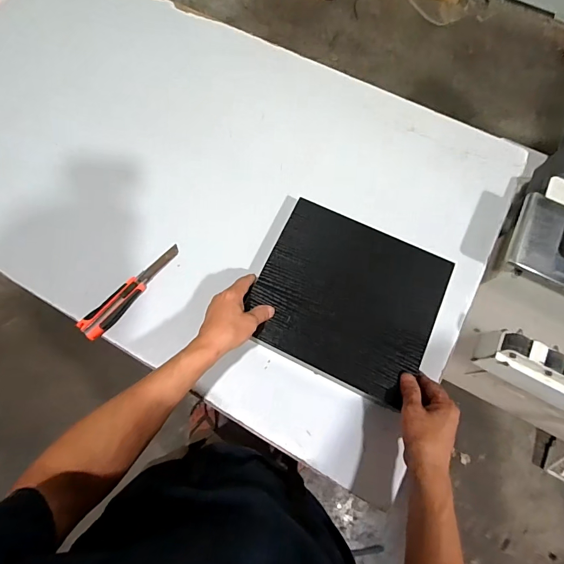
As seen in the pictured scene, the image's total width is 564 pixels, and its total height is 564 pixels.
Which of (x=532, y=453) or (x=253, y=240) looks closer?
(x=253, y=240)

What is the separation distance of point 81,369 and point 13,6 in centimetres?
120.4

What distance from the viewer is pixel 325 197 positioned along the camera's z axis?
761mm

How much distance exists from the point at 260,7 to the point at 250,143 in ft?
6.273

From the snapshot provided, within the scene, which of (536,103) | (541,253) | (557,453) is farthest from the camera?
(536,103)

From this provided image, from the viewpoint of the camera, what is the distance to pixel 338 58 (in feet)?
6.787

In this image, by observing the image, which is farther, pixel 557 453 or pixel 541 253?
pixel 557 453

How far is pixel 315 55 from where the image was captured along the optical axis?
205.9 centimetres

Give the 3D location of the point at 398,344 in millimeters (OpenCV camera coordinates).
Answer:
(173, 94, 601)

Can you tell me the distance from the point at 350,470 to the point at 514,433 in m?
1.243

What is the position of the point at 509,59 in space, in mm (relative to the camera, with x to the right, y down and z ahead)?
(1237, -1230, 2177)

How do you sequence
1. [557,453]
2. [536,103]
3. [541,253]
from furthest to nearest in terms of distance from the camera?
[536,103] → [557,453] → [541,253]

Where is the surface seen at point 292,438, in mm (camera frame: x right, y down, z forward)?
(13, 241, 600)

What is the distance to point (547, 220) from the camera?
0.637m

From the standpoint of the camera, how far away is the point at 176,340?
627 mm

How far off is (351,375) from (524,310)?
50.2 cm

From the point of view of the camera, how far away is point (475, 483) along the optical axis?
1.487 m

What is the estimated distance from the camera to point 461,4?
7.399ft

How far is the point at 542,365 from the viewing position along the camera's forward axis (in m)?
0.566

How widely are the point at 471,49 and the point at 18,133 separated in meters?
2.340

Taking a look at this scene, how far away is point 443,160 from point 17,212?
85.3cm

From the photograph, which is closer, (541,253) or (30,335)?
(541,253)

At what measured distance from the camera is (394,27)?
2.242m
